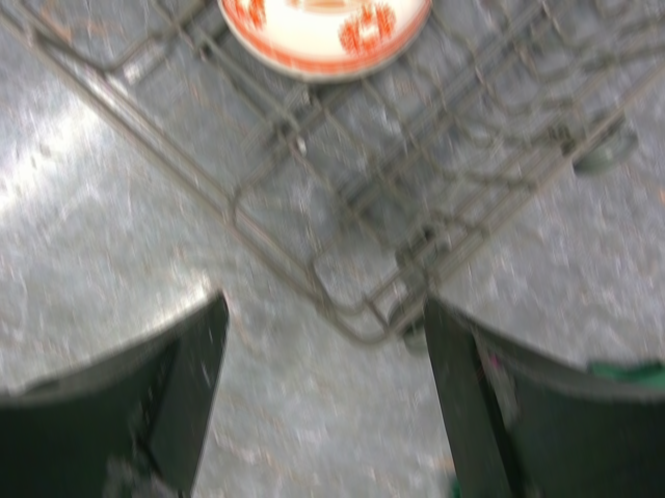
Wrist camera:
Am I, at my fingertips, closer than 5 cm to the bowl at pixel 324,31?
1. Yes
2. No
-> 2. No
